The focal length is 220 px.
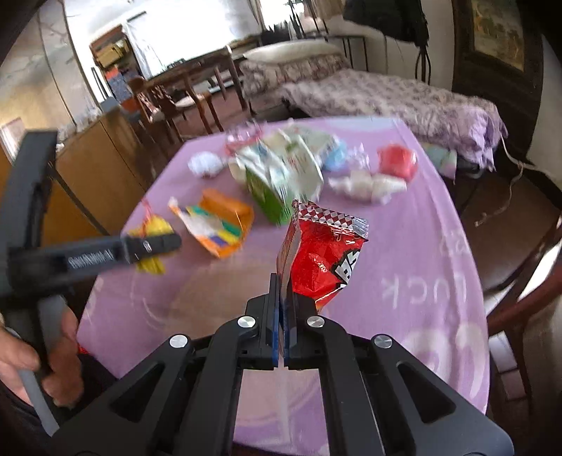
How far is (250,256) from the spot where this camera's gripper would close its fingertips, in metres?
0.089

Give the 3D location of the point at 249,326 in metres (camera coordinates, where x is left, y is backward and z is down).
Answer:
(0.012, -0.076, 0.039)

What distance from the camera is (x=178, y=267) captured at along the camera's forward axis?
0.730 ft

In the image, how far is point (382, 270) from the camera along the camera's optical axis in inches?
6.76

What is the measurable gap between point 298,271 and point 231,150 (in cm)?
26.8

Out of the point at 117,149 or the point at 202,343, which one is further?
the point at 117,149

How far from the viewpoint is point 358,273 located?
6.92 inches

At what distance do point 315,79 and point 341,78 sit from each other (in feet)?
0.616

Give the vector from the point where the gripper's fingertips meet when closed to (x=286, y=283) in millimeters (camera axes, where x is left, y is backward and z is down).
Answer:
(-1, 24, -7)

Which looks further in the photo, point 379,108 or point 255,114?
point 255,114

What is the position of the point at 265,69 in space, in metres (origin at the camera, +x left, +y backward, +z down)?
(0.111, -1.158, -1.031)

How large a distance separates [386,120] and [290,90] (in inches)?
37.58

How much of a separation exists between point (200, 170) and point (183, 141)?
5.552 feet

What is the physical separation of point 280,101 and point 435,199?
1281 mm

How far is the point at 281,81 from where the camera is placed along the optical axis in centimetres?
119.8

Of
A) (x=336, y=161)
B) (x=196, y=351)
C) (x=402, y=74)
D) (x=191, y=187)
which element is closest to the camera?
(x=196, y=351)

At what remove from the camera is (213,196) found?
10.04 inches

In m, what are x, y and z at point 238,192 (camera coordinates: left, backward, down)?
(0.059, -0.284, -0.044)

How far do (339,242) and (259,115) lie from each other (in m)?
1.928

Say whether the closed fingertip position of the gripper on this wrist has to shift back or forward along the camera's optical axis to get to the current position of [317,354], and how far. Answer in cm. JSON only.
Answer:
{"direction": "back", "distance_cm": 6.2}

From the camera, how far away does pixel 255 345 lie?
71 mm

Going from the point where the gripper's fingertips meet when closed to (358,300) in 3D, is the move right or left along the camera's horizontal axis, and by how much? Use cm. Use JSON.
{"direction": "right", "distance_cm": 6.1}

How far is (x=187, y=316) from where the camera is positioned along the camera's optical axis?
18.1cm

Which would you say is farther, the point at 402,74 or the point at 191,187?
the point at 402,74

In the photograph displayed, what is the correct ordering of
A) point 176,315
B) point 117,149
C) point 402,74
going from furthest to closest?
1. point 402,74
2. point 117,149
3. point 176,315

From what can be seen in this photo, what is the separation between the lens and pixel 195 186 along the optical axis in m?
0.322

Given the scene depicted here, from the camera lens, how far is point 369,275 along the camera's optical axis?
0.171 meters
